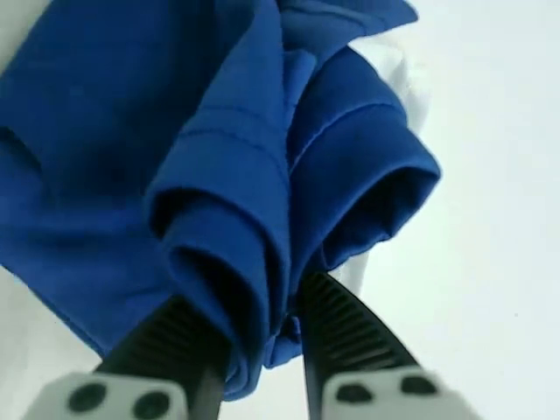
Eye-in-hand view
(1) Would you say pixel x=424, y=69 sits under 100mm away from the camera? Write 1 for yes and 0 for no.
Solution: 0
(2) Would you say pixel x=538, y=73 sits under 100mm away from the camera? Write 1 for yes and 0 for no.
Solution: 0
(3) Would you say pixel x=533, y=94 sits under 350mm away from the camera? Write 1 for yes and 0 for no.
Solution: 1
(4) Would you say pixel x=449, y=77 sits under 100mm away from the camera? Write 1 for yes and 0 for no.
Solution: 0
(5) Would you say pixel x=161, y=386 sits under 40mm away from the camera? Write 1 for yes and 0 for no.
Solution: 0
(6) Would you say pixel x=20, y=353 sits under 100mm away from the camera? Write 1 for yes and 0 for no.
Solution: 0
